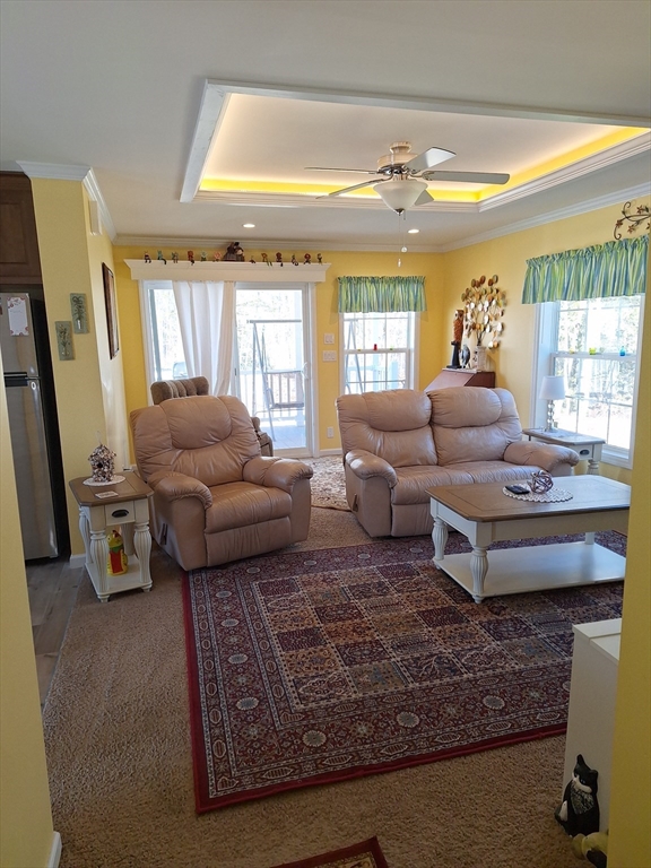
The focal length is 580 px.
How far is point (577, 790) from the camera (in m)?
1.624
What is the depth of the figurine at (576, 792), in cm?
168.2
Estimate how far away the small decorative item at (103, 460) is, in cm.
368.7
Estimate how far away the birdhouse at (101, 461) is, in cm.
368.7
